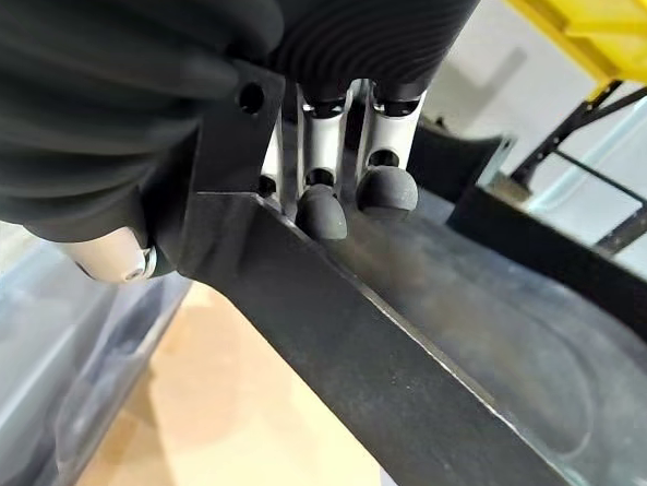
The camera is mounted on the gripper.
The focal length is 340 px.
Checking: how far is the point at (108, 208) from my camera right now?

Estimated at 7.0 centimetres.

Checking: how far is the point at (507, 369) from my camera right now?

Estimated at 11.1 centimetres.

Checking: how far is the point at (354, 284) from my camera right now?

Estimated at 7.6 centimetres.

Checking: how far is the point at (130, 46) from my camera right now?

Estimated at 4.4 centimetres.

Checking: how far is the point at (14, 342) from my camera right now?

Estimated at 16.2 centimetres.

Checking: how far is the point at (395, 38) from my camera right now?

Estimated at 7.5 centimetres.

